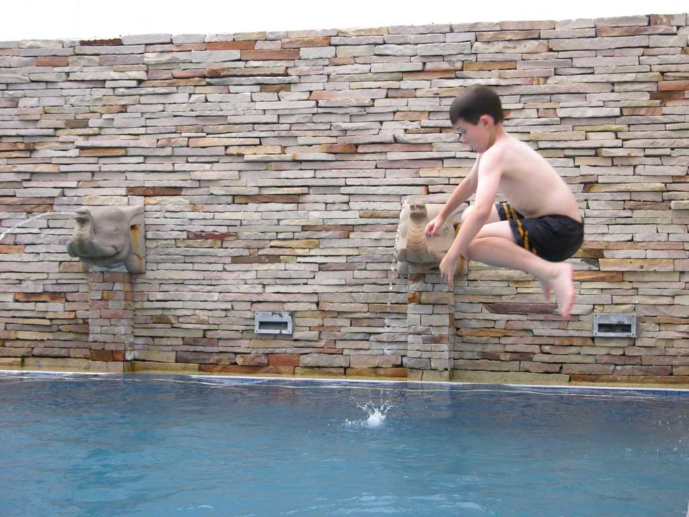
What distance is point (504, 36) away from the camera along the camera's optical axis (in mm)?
8406

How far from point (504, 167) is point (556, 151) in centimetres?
503

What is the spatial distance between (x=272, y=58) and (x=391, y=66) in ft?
4.40

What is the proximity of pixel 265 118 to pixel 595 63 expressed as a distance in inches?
140

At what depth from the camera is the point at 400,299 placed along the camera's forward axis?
8.66m

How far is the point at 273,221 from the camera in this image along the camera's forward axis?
891 centimetres

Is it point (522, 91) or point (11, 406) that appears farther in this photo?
point (522, 91)

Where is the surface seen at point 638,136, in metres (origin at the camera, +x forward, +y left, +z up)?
(8.23, -3.03, 1.26)

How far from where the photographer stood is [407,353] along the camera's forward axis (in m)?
8.54

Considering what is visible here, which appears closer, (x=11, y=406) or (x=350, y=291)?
(x=11, y=406)

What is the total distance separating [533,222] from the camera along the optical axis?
12.5ft

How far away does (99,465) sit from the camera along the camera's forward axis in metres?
5.14

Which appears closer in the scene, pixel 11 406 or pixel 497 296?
pixel 11 406

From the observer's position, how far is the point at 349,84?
28.6 feet

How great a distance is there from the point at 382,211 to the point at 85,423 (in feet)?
12.7

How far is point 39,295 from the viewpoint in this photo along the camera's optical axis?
9297 mm

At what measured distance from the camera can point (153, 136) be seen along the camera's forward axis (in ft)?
29.8

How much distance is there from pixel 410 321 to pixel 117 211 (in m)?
3.42

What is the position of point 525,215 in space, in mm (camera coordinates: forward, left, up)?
(3896, -882, 209)

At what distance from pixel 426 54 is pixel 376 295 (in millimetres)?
2642

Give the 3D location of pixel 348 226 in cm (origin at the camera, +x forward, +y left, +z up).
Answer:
(876, -5, 35)
